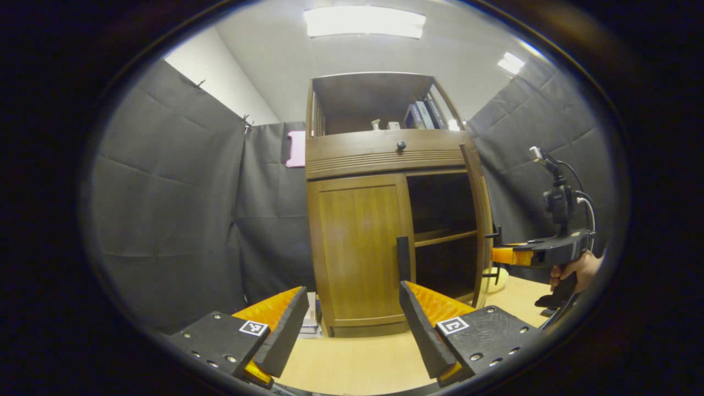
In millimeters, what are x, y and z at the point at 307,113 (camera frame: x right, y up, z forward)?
(-170, 390, 594)

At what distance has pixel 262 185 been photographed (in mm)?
1089

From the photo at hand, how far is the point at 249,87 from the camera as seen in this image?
66.78 inches

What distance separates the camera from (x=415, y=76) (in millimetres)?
632

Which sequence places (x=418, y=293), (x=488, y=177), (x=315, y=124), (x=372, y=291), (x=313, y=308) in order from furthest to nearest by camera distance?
(x=488, y=177)
(x=315, y=124)
(x=313, y=308)
(x=372, y=291)
(x=418, y=293)

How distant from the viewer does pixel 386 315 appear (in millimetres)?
434

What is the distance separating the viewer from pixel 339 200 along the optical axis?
0.477 meters

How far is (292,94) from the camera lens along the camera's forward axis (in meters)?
2.239

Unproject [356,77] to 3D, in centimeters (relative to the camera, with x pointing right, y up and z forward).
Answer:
(3.0, 70.0, 66.8)

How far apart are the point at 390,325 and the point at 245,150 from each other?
1499 mm

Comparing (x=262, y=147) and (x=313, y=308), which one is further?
(x=262, y=147)

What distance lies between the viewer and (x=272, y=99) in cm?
224.4

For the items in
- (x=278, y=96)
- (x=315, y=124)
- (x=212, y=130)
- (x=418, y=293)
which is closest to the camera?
(x=418, y=293)

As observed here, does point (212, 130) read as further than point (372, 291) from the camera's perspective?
Yes

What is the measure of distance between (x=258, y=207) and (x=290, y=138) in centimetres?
66.7

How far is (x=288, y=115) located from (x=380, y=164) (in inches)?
120.98

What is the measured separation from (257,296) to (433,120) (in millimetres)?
1515

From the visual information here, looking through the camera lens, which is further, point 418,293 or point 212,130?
point 212,130

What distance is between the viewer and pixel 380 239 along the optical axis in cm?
46.0

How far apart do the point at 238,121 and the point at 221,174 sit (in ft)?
2.007

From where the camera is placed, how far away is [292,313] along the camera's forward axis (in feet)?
0.327

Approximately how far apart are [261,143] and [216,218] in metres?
0.747

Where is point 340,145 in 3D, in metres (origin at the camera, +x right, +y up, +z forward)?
(-0.031, 0.196, 0.516)
